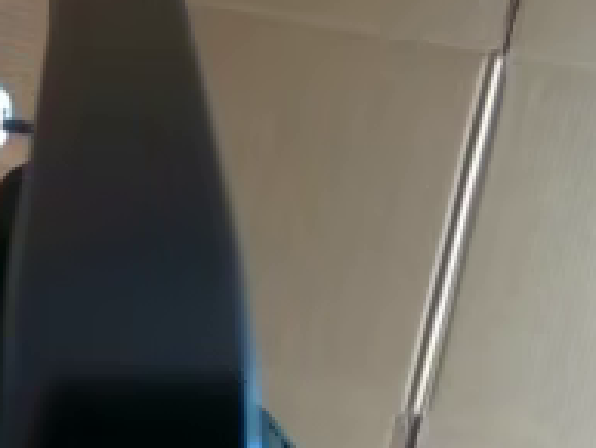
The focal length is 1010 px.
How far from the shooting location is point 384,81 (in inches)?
40.77

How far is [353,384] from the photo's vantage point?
1.078 m

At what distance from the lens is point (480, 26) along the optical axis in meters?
1.029

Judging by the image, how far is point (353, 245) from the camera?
3.470 ft

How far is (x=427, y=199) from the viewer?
1.052m

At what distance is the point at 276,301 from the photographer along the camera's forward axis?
106.5cm

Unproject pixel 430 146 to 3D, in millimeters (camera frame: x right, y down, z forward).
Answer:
(128, -77, 1044)

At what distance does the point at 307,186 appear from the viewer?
1049 millimetres

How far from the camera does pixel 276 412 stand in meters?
1.082

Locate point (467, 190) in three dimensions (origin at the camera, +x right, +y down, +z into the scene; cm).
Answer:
(16.5, -3.3, 105.1)

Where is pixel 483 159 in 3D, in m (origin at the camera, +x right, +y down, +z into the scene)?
(0.179, -0.064, 1.046)

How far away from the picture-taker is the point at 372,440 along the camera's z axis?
3.568 ft
